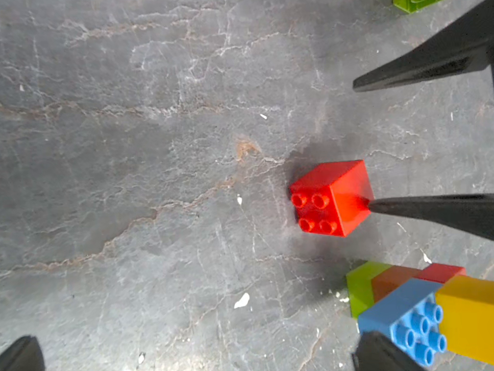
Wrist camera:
If the yellow brick at (480, 327)'s image x-coordinate (increasing rightward) were mistakenly reported using the blue brick at (405, 316)'s, would the value be too large or too small? Answer in JSON.
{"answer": "too small"}

Which side of the yellow brick at (480, 327) is its near side to the gripper, left or right, as the camera sees it? Answer in JSON.
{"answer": "left"}

If the red lego brick at (334, 192) is the target, which direction of camera turn would correct the aim, right or left? Answer in JSON.
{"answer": "right"}

Which direction in the picture, left or right, would the red lego brick at (334, 192) travel if it were pushed directly away from the gripper? Answer in JSON.
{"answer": "right"}

Does a band rising from the image's bottom edge touch the red lego brick at (334, 192) before it touches the blue brick at (405, 316)? Answer in JSON.
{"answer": "no"}

